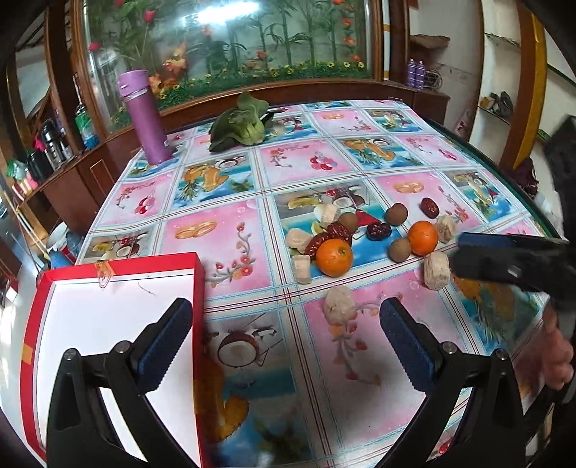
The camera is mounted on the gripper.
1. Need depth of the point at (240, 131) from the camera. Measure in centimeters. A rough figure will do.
Estimated at 36 centimeters.
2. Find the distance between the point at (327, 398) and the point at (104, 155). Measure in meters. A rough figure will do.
Roughly 1.51 meters.
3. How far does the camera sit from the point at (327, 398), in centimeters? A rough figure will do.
It's about 12 centimeters away.
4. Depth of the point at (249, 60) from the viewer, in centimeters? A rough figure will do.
94 centimeters or so.
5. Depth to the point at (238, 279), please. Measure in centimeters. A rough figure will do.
Its depth is about 20 centimeters.
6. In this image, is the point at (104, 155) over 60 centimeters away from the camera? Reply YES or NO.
YES.
